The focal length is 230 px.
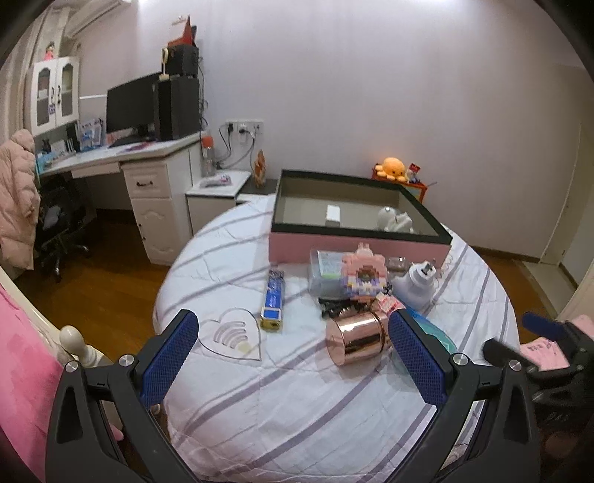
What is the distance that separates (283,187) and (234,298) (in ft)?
1.004

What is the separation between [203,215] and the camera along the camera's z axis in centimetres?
125.1

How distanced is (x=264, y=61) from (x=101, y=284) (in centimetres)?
173.3

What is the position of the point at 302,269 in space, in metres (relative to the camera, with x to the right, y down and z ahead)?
(0.015, 0.033, 0.307)

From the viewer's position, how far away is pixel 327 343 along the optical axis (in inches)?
8.30

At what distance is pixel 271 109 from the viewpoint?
1236 millimetres

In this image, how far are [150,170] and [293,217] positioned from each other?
0.931 metres

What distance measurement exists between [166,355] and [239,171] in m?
1.491

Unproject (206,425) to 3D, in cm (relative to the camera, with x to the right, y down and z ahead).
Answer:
(-7.0, 15.0, 13.6)

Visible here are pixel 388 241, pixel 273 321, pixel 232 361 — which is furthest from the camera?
pixel 388 241

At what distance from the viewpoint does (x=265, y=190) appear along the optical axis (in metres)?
1.315

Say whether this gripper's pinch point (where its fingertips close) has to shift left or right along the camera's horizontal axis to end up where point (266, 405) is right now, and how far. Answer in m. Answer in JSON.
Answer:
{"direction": "left", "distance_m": 0.020}

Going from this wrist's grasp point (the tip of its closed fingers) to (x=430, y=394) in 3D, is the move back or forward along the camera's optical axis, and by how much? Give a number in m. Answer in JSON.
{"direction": "back", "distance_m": 0.072}

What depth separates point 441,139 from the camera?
1.212 m

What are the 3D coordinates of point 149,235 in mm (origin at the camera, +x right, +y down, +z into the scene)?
(-842, -55, 1169)

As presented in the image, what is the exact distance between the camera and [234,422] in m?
0.141

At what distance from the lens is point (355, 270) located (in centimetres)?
23.4

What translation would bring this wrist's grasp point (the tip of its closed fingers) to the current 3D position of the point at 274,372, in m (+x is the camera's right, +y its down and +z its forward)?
(-0.015, 0.080, 0.053)

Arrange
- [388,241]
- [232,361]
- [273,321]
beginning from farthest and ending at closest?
[388,241] > [273,321] > [232,361]

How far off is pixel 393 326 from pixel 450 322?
212 millimetres

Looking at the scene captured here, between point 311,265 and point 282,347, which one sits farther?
point 311,265

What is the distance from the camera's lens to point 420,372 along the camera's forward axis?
0.070 meters

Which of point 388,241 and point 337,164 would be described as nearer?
point 388,241

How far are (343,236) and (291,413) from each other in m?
0.217

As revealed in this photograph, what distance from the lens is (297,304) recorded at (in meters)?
0.255

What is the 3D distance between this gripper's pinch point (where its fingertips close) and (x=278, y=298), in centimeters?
11.7

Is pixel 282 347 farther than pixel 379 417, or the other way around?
pixel 282 347
